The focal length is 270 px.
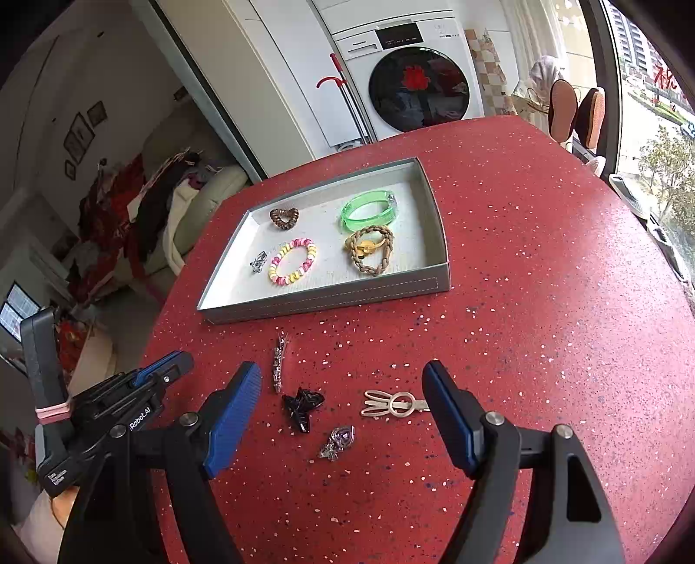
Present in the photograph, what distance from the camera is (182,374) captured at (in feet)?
0.66

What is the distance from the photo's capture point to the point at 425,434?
164mm

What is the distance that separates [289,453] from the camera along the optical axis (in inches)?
7.52

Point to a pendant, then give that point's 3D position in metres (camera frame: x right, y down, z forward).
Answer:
[339,442], at (-0.001, 0.109, 0.179)

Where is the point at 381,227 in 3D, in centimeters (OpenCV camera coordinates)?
(4.5, -7.3, 28.0)

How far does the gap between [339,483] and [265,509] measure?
0.07 m

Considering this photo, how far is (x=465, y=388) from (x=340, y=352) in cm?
11.1

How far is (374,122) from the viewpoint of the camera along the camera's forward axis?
3.749 feet

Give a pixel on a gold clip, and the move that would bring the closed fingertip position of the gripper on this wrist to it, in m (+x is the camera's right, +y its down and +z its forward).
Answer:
[393, 404], offset (0.038, 0.044, 0.054)

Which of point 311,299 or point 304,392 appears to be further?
point 311,299

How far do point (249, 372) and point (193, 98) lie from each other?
1.35 metres

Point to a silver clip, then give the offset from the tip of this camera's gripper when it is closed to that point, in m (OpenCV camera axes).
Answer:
(279,362), offset (-0.058, 0.026, 0.112)

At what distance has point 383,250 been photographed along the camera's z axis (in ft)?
0.93

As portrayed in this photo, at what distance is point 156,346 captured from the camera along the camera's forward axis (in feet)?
1.22

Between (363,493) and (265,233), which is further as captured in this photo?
(265,233)

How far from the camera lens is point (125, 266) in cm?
115.9

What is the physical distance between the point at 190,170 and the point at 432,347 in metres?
1.41

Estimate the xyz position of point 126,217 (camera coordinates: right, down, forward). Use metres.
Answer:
(-1.578, -0.580, 1.438)

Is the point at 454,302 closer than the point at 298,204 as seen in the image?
Yes

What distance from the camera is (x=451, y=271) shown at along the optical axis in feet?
0.78
